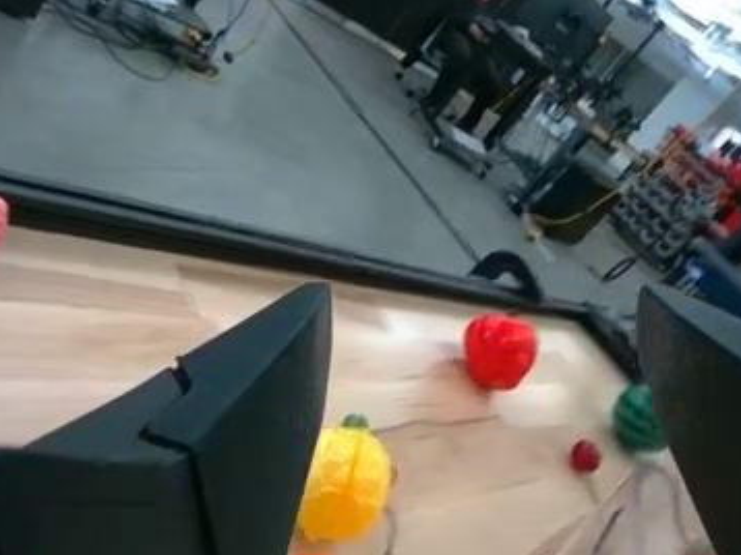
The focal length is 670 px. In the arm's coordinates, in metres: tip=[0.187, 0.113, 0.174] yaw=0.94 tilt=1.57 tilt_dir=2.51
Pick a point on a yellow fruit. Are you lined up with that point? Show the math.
Yellow fruit: pixel (348, 481)
Where the gripper would land if it went straight down: below the image
Offset right in the image ≈ 0.058 m
Offset up in the image ≈ 0.125 m
Image right, in the arm's axes = (cos(yaw), sin(yaw)) = (cos(0.94), sin(0.94)) = (0.590, 0.808)
Image up, in the arm's axes = (-sin(yaw), cos(yaw)) = (-0.808, 0.590)
Move = offset right · image right + offset up · image up = 0.058 · (0.590, 0.808) + 0.125 · (-0.808, 0.590) = (-0.067, 0.121) m
New position = tip + move = (0.187, 0.113) + (-0.067, 0.121) = (0.120, 0.234) m
Distance to move = √((-0.067)² + 0.121²) = 0.138 m
Lined up (within 0.02 m)? 0.138 ≥ 0.02, so no
